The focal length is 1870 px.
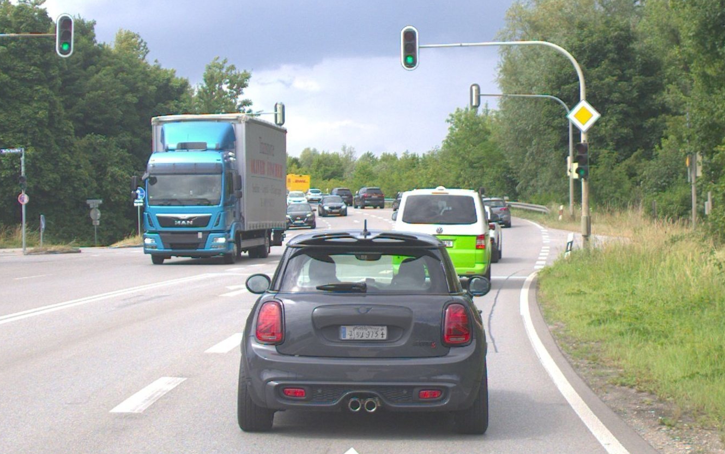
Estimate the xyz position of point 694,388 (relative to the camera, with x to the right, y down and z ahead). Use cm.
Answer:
(287, 139, 1617)

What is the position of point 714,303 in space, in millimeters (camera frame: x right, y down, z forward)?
(4667, 1003, 24793)

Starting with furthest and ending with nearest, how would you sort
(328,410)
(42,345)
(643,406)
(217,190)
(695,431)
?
1. (217,190)
2. (42,345)
3. (643,406)
4. (695,431)
5. (328,410)

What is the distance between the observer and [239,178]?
5052cm

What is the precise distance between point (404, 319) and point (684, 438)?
2.31m

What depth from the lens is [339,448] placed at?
12.3 metres

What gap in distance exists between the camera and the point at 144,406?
14.7m

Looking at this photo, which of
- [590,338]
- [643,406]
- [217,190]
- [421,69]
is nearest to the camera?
[643,406]

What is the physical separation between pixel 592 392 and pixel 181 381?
145 inches

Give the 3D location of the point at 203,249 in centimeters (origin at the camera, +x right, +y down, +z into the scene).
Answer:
(-424, 59, 4959)

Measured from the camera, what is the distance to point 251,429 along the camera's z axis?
12383 millimetres

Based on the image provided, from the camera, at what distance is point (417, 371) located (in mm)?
12129

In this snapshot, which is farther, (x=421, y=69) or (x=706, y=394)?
(x=421, y=69)

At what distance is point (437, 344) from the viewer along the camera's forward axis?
12.2m

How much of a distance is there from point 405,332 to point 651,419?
9.93ft

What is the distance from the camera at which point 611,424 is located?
13827 mm

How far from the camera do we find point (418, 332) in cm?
1194

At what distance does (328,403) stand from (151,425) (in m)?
1.92

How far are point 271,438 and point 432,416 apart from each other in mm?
1143

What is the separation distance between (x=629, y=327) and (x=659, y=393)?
284 inches

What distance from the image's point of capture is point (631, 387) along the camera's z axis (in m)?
16.9

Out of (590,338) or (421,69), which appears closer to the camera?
(590,338)

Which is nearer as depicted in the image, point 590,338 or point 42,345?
point 42,345
